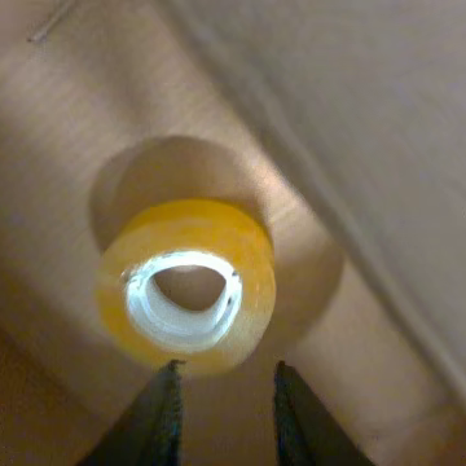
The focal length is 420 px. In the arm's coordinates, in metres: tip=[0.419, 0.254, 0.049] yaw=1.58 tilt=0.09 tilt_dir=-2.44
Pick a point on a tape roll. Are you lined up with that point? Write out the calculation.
Tape roll: pixel (194, 232)
Going straight down, the gripper lands at: (236, 306)
Gap right in the picture ≈ -0.013 m
Gap up in the picture ≈ 0.022 m
Picture right, in the arm's axes = (cos(yaw), sin(yaw)) = (cos(1.58), sin(1.58)) = (-0.009, 1.000)
Picture up, in the arm's axes = (-sin(yaw), cos(yaw)) = (-1.000, -0.009)
Move = gap right * picture right + gap up * picture up = -0.013 * (-0.009, 1.000) + 0.022 * (-1.000, -0.009) = (-0.022, -0.013) m
Goal = tip + move = (0.419, 0.254) + (-0.022, -0.013) = (0.397, 0.241) m
Distance to move = sqrt((-0.022)^2 + (-0.013)^2) = 0.026 m
Lined up (within 0.02 m)? 0.026 >= 0.02, so no
